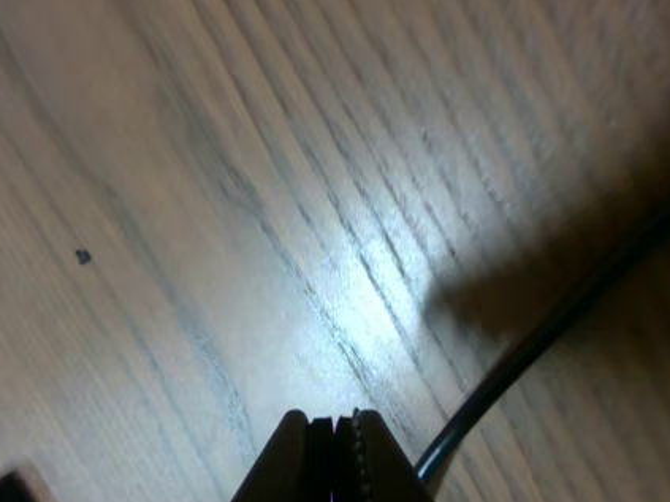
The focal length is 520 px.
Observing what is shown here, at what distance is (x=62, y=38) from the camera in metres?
0.14

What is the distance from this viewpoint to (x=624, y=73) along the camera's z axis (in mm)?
87

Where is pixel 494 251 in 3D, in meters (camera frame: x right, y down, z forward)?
(0.033, 0.000, 0.106)

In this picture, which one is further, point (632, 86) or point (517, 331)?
point (517, 331)

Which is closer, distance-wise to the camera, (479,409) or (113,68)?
(479,409)

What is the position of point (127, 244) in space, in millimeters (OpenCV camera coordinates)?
(-62, -2, 154)

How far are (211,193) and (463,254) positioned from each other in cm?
6.6

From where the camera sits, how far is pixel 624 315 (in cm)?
9.8

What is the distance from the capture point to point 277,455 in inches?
2.92

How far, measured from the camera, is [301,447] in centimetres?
7.7

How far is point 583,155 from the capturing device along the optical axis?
0.308 ft

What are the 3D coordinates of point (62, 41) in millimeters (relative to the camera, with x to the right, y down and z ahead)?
(-76, -58, 143)

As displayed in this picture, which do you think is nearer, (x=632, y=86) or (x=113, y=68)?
(x=632, y=86)

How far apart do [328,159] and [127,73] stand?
62mm

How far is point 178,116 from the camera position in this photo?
5.20 inches

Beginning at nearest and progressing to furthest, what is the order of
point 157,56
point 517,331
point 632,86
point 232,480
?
1. point 632,86
2. point 517,331
3. point 157,56
4. point 232,480

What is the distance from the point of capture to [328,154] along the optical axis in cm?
11.6

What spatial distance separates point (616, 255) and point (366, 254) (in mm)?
51

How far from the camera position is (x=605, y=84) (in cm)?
8.9

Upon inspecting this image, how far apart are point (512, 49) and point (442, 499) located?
0.347 ft

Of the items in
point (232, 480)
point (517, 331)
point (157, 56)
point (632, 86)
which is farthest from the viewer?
point (232, 480)

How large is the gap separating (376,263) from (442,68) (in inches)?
1.73
